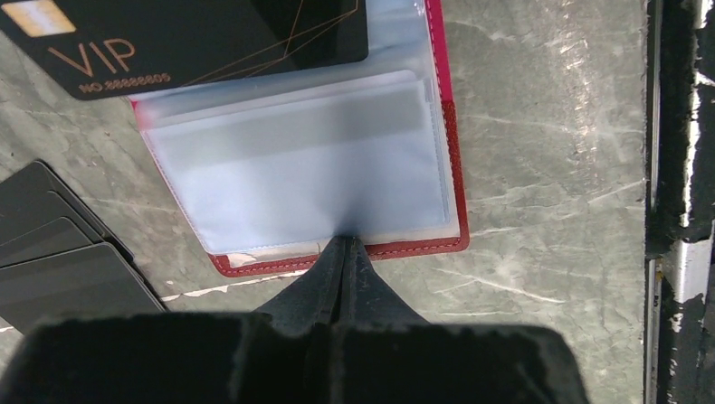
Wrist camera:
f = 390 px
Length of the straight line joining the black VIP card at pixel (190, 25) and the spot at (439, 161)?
7.8 cm.
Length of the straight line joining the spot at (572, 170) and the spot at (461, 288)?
6.3 cm.
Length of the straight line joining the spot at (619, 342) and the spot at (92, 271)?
23.4 cm.
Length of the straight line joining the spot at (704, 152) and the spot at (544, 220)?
5.1 cm.
